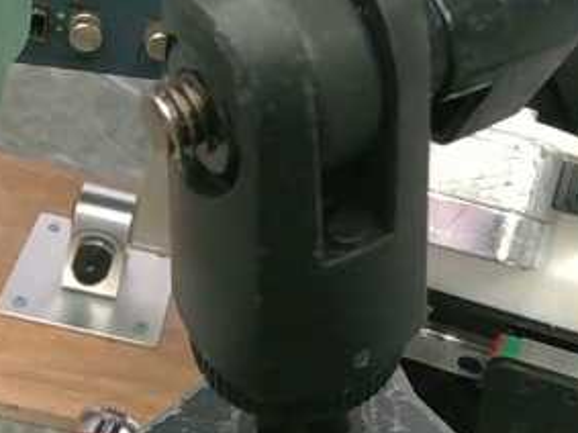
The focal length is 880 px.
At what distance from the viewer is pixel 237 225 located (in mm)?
71

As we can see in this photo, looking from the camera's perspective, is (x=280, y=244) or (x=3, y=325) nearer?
(x=280, y=244)

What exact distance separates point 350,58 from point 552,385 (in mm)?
135

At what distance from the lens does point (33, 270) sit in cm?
57.8

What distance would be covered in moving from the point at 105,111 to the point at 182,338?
0.895ft

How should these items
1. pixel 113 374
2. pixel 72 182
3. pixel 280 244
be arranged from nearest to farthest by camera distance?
pixel 280 244
pixel 113 374
pixel 72 182

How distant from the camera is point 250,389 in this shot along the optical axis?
0.079 m

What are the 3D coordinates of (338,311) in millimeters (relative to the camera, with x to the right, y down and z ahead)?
(4, 8, 76)

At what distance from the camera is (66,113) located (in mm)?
748

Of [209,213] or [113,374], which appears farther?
[113,374]

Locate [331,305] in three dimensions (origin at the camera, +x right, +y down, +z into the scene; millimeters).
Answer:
(4, 8, 75)

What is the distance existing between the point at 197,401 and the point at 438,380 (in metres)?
0.117

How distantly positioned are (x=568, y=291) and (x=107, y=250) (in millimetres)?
394

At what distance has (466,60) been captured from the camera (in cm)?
7.7

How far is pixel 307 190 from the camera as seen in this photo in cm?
6.9

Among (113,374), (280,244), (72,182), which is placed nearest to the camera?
(280,244)

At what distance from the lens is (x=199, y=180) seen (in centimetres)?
7.3

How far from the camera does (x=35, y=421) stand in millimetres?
505

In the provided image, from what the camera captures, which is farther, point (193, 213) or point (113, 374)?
point (113, 374)

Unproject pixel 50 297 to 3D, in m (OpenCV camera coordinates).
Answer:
(-0.149, 0.051, 0.566)

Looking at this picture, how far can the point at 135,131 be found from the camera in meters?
0.755

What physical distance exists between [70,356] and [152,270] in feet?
0.295
